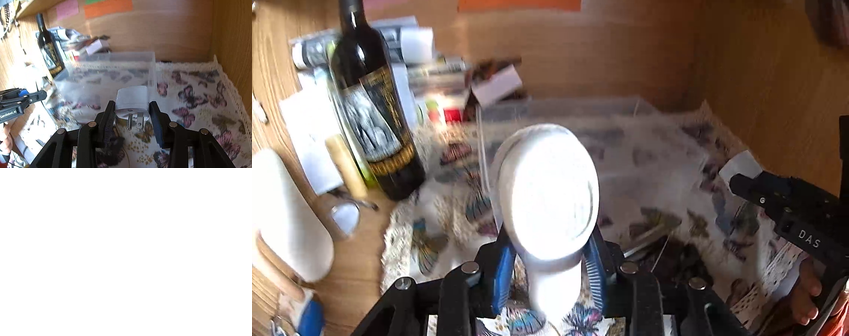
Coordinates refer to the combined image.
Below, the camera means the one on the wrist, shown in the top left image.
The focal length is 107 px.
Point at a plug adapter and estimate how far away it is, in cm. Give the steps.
Pixel: (133, 102)
Opposite edges: (115, 108), (149, 108)
Size in pixels = 149 - 115 = 34 px
Real size ≈ 3.4 cm
Distance from the camera = focal length × real size / size in pixels = 107 × 3.4 / 34 = 10.7 cm
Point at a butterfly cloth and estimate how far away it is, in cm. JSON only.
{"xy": [204, 102], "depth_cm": 21.5}
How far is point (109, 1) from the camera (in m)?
0.323
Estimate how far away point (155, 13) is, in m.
0.328
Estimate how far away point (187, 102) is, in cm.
22.8
